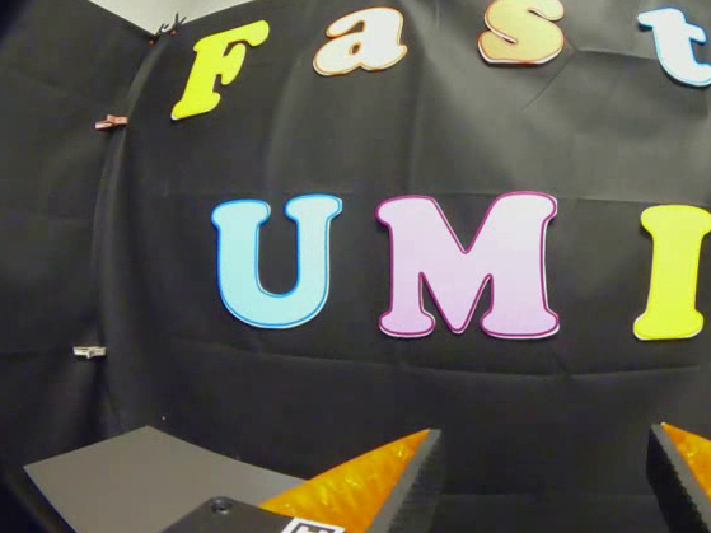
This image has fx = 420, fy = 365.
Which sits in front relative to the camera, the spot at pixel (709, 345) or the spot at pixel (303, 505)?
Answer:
The spot at pixel (303, 505)
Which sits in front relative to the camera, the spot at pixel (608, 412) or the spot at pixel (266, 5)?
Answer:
The spot at pixel (608, 412)
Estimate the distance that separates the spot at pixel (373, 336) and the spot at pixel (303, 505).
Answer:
Roughly 76.0 cm
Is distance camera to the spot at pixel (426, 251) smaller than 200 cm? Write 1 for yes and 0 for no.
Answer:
1
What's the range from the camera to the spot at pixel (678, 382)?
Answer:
Roughly 61.9 cm
